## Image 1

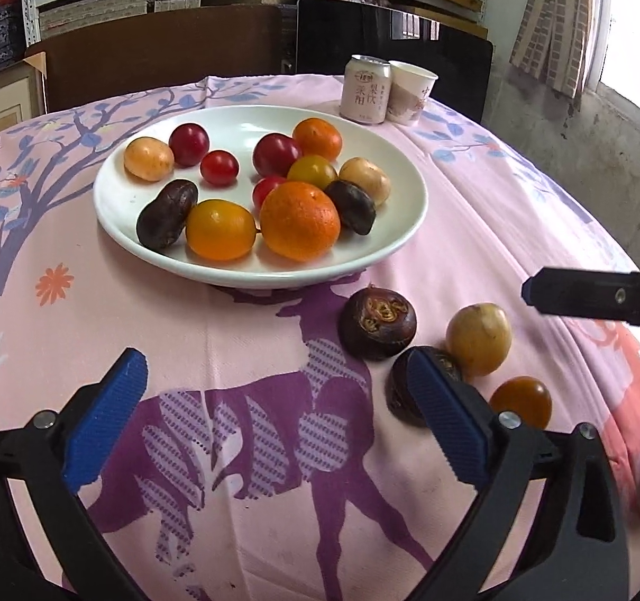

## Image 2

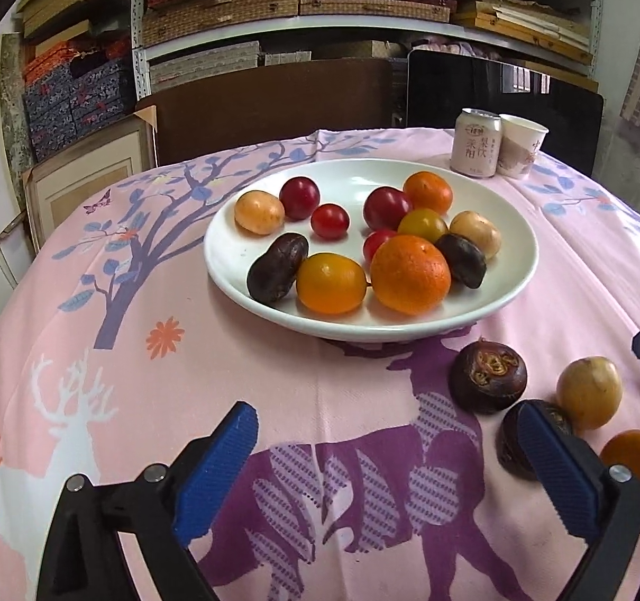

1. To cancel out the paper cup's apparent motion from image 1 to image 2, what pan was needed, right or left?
right
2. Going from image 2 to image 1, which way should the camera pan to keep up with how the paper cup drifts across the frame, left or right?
left
